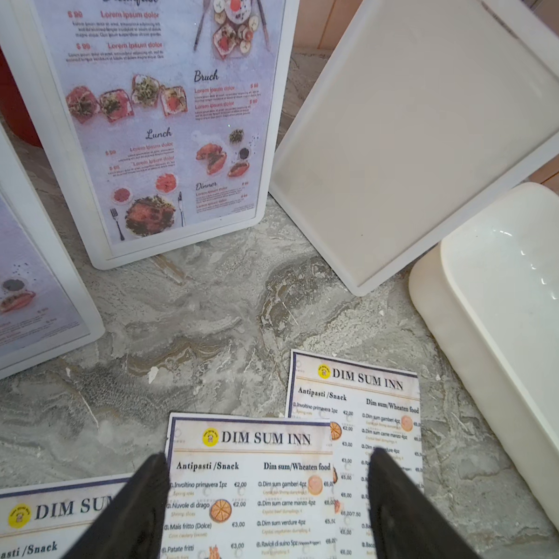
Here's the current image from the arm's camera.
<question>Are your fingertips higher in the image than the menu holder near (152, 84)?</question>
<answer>No.</answer>
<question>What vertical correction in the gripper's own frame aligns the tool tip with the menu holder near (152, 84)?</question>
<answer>Move 10.4 centimeters up.</answer>
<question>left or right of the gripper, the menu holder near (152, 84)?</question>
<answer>Going by the photo, left.</answer>
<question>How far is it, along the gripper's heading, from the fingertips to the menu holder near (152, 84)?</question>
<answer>15.7 centimeters or so.</answer>
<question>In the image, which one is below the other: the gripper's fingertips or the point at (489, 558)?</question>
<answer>The point at (489, 558) appears below the gripper's fingertips in the image.</answer>
